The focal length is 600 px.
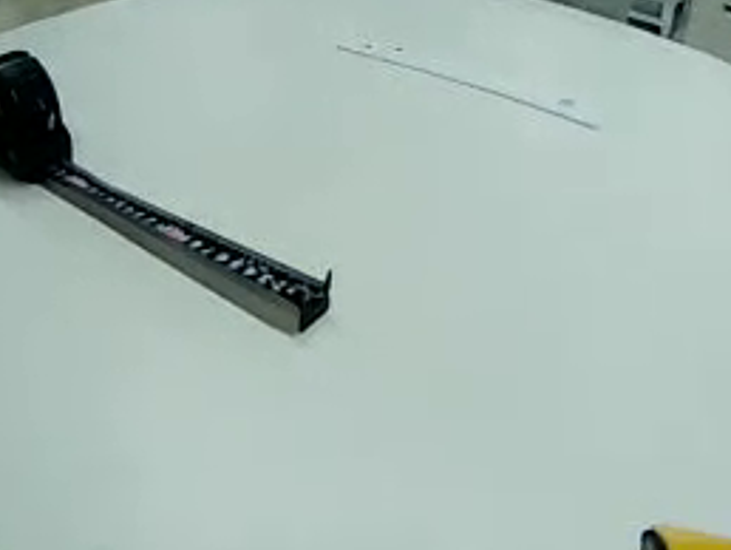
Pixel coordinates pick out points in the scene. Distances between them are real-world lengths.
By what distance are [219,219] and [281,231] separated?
0.041m

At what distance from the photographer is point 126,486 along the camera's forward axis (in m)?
0.213

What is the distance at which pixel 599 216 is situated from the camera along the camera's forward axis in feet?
1.351

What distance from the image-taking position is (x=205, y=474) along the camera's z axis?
0.223 m

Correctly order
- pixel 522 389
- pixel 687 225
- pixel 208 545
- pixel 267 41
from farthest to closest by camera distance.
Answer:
pixel 267 41, pixel 687 225, pixel 522 389, pixel 208 545

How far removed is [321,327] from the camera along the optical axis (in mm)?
297

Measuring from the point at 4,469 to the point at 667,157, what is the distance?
1.866 feet

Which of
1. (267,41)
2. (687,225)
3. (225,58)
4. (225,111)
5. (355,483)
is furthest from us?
(267,41)

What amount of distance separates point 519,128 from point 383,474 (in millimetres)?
376

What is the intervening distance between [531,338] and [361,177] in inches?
6.95

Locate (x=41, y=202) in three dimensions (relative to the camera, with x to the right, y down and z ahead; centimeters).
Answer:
(-21.6, -4.8, 35.8)

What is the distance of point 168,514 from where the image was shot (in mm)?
207

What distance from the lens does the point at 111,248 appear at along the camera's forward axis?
0.328 m

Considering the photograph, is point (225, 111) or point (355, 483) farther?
point (225, 111)

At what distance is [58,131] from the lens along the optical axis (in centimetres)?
37.2

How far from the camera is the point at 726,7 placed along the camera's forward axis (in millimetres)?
2407

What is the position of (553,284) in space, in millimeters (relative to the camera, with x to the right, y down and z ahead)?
(112, 6, 344)

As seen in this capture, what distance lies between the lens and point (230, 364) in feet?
0.891

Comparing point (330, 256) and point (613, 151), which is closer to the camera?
point (330, 256)

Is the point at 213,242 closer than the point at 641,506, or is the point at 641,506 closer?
the point at 641,506

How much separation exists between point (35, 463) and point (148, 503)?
2.11 inches

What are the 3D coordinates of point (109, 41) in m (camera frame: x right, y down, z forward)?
(-0.303, -0.283, 0.634)

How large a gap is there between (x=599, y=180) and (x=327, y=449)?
0.334 metres
